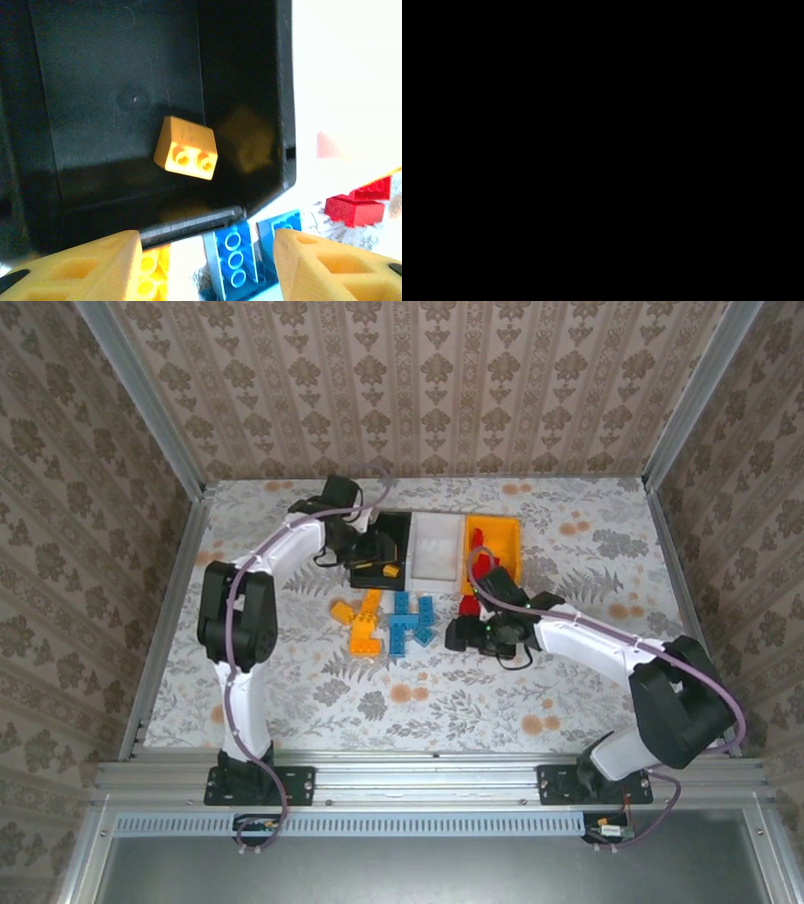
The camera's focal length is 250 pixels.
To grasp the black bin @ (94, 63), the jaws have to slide left.
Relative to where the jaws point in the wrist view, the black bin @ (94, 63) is 5.6 centimeters up.
